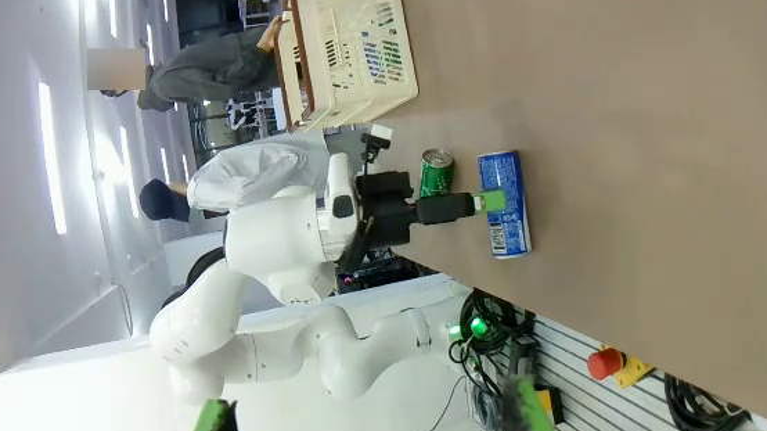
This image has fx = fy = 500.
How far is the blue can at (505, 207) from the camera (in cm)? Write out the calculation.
True span ≈ 13.3 cm
Edge pixels: (497, 152), (513, 256)
Span in pixels = sqrt((513 - 497)^2 + (256 - 152)^2) = 105 px
Distance from the camera = focal length * true span / span in pixels = 500 * 13.3 / 105 = 63.3 cm
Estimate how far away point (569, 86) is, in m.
0.487
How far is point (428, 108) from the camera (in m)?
0.873
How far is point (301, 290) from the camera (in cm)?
61.5
